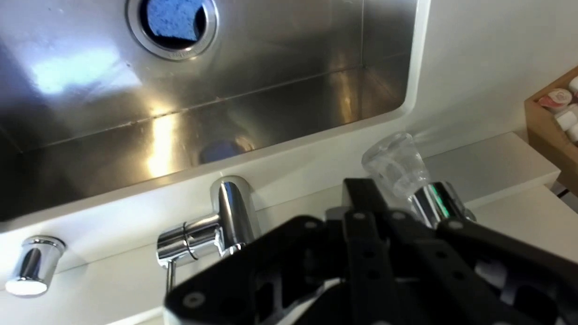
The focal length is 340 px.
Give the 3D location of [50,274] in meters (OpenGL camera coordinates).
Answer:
(-0.291, -0.136, -0.425)

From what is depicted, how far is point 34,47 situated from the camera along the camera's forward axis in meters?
0.45

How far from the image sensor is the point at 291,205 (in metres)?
0.52

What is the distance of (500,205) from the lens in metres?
0.51

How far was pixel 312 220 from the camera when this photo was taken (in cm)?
12.1

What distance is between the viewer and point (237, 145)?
547 millimetres

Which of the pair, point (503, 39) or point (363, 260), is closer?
point (363, 260)

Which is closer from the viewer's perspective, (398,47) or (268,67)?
(398,47)

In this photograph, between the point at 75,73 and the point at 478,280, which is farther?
the point at 75,73

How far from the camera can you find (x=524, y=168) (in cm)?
53.2

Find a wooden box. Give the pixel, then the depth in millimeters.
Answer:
(560, 117), 517 millimeters

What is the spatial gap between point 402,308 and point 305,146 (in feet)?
1.27

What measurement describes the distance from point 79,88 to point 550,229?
699 mm

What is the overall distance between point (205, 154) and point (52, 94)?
0.23 metres

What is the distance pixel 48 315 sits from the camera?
17.61 inches

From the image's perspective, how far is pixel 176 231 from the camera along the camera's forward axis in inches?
16.36

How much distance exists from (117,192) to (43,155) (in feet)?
0.63

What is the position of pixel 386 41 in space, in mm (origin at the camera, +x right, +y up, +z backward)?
(151, 186, -530)
